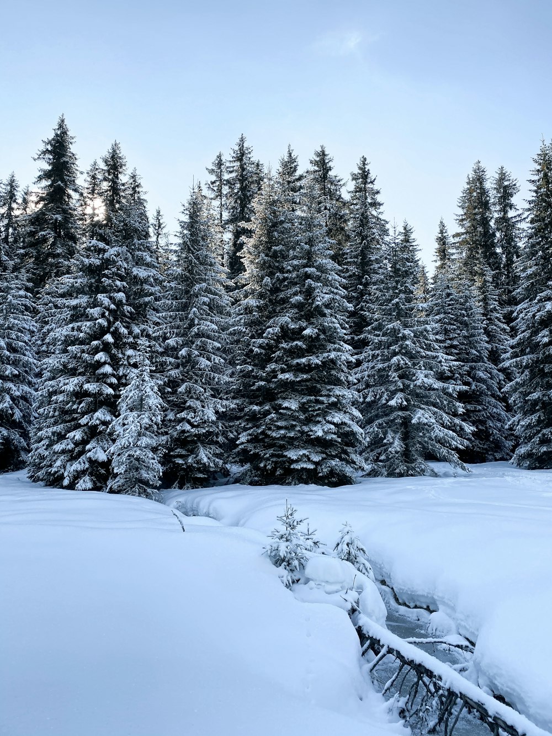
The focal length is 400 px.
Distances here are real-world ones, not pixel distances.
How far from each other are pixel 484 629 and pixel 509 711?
1.33 m

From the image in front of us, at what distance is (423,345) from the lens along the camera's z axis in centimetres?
1742

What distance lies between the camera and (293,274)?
1578cm

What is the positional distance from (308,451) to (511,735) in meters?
10.8

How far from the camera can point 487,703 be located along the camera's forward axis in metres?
3.22

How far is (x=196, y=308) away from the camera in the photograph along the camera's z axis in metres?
16.0

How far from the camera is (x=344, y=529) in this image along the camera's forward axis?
6559mm

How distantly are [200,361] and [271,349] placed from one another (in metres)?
2.78

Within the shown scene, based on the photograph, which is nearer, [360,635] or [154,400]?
[360,635]

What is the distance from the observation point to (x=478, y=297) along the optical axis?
84.5 feet

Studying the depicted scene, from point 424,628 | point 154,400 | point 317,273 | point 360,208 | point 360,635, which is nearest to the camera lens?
point 360,635

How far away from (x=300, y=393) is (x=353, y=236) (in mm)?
12328

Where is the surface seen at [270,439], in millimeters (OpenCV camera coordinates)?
(-193, 2634, 14680)

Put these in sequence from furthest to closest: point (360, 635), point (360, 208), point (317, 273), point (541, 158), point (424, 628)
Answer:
1. point (360, 208)
2. point (541, 158)
3. point (317, 273)
4. point (424, 628)
5. point (360, 635)

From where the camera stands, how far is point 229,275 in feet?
88.0

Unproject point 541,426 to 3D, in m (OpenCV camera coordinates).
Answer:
(11.09, 2.44, 16.69)

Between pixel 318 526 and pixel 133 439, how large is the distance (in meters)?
6.78

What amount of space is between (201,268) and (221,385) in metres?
4.97

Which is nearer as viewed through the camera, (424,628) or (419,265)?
(424,628)

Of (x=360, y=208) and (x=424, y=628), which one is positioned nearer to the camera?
(x=424, y=628)

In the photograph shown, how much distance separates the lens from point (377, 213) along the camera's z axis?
25391 mm

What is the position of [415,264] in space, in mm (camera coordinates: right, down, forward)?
(6056, -4485, 17375)

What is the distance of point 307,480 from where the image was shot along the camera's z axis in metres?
14.3
